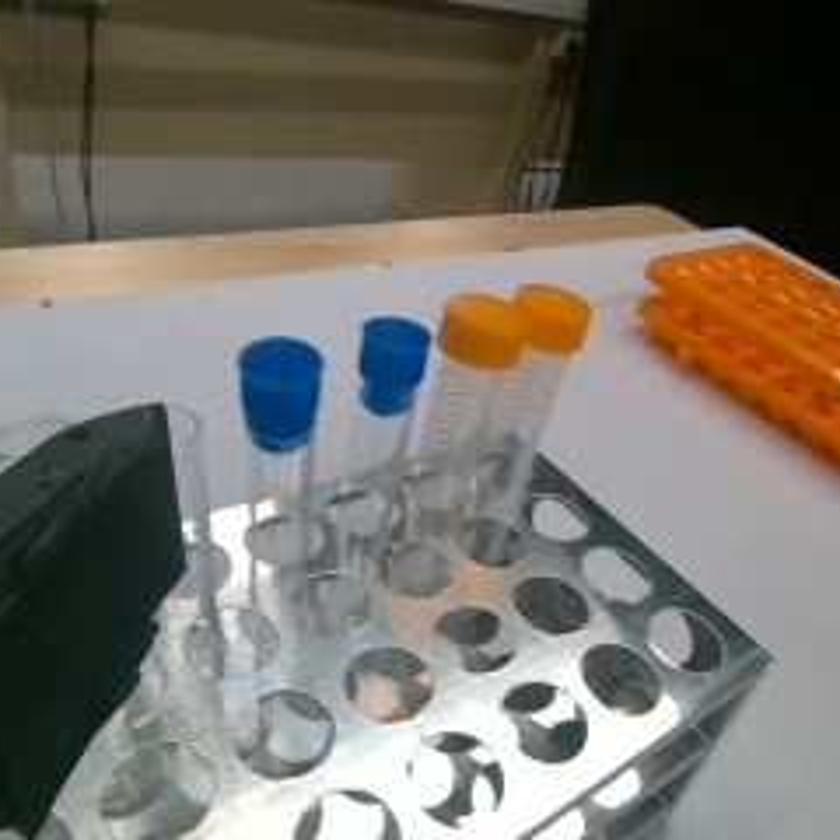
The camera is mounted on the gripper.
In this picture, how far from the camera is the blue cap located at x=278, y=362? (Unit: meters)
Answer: Roughly 0.150m from the viewpoint.
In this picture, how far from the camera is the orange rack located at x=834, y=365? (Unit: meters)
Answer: Roughly 0.394m from the viewpoint.
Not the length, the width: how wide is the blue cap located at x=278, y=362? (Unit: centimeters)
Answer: Approximately 1.3cm.
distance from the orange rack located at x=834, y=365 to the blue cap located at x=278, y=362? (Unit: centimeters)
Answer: I get 33.6cm.
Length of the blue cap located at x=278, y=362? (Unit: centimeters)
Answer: That's around 2.2cm.
